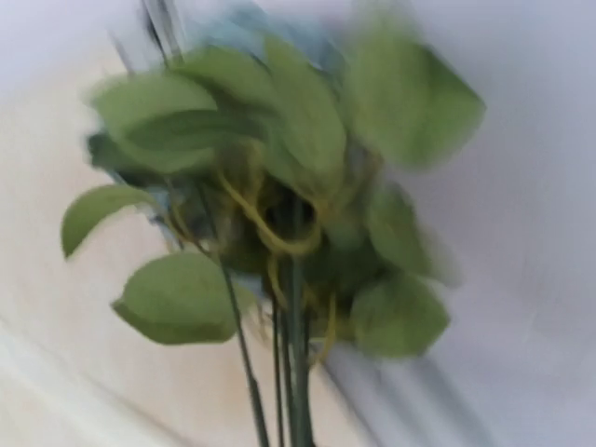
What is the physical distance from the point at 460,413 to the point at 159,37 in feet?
1.47

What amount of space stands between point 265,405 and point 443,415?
11.3 centimetres

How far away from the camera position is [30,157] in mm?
377

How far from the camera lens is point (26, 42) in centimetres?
43.1

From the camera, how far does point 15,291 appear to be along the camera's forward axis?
0.32m

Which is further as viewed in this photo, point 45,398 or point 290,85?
point 45,398

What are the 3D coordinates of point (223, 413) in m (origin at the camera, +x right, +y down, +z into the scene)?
(-0.042, 0.115, 0.274)

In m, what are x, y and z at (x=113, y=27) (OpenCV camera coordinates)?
(-0.196, -0.214, 0.477)

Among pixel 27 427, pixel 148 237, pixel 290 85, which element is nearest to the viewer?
pixel 290 85

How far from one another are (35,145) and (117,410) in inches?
9.60

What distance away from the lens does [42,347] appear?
29.6 cm

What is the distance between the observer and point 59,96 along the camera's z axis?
412 millimetres

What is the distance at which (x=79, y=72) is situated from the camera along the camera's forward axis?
0.43m

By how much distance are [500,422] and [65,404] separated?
27.4 cm

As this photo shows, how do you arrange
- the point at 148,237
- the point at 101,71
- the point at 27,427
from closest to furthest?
the point at 27,427 → the point at 148,237 → the point at 101,71

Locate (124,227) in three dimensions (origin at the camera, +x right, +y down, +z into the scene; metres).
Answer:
(-0.125, 0.003, 0.340)

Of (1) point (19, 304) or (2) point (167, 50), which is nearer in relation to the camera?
(1) point (19, 304)

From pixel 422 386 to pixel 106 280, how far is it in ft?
0.74

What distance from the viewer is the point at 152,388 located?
0.925 feet

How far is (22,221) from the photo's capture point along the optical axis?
1.135 feet

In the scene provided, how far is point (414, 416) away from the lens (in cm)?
28.6
